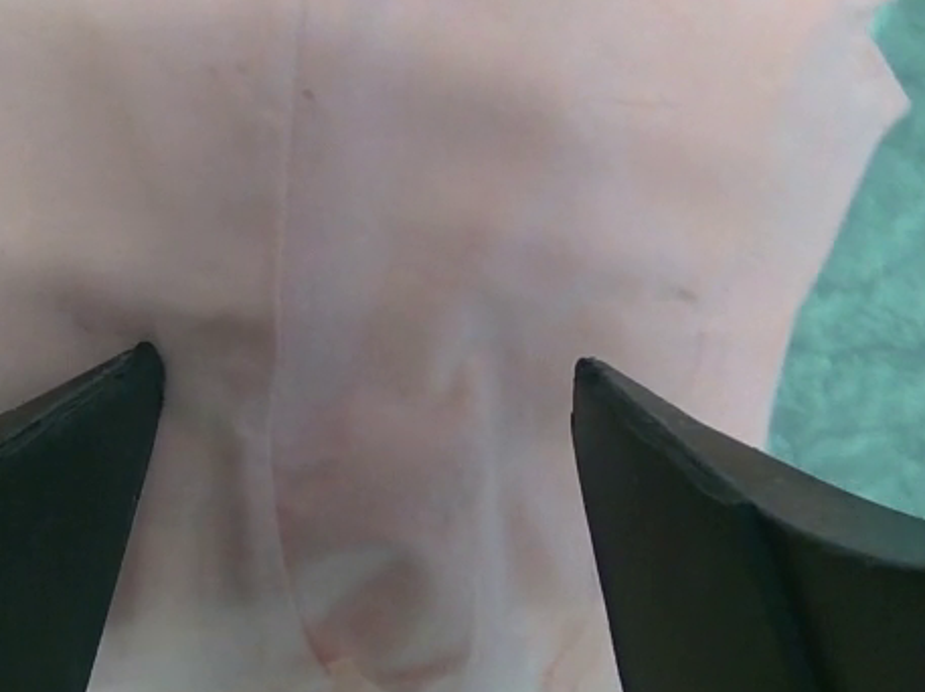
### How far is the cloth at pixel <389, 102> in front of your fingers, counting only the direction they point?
Approximately 1.9 in.

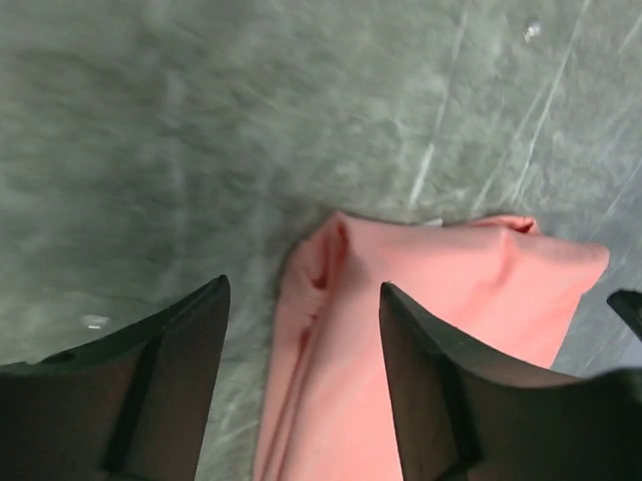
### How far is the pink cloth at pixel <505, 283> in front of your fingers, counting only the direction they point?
Approximately 2.2 in.

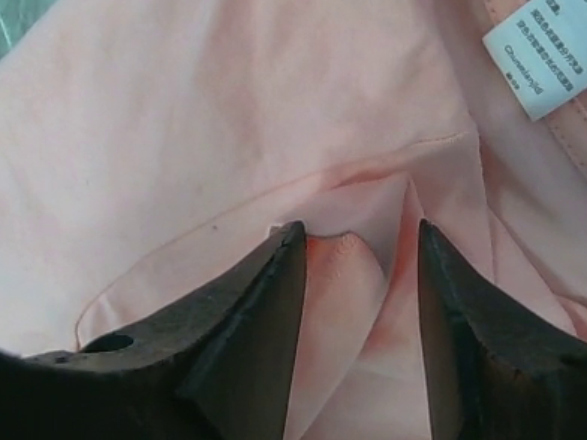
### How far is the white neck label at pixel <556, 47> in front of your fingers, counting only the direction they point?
Approximately 1.2 in.

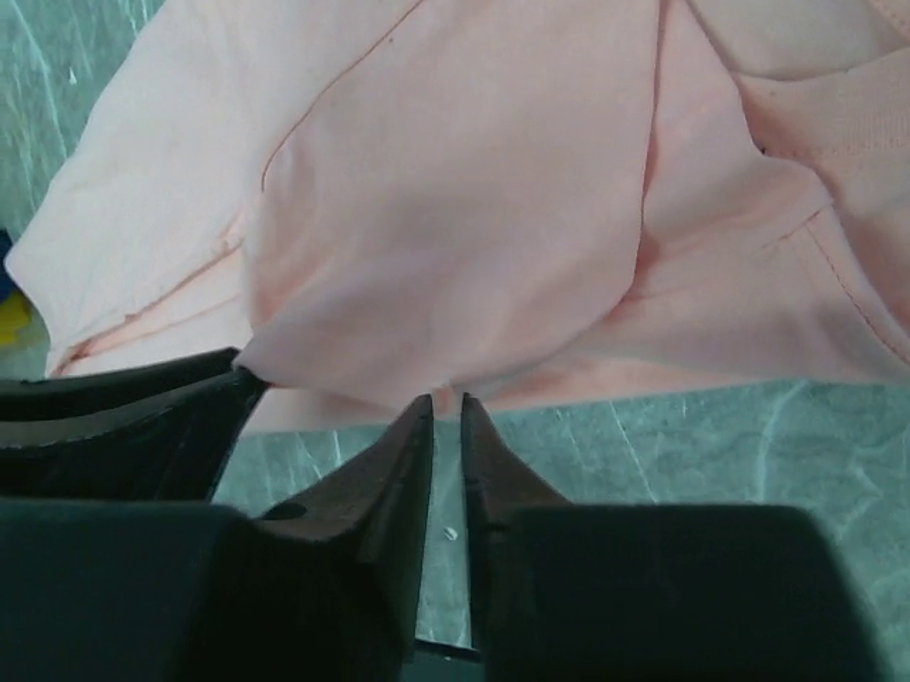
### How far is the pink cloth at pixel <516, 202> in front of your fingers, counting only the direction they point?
Approximately 3.3 in.

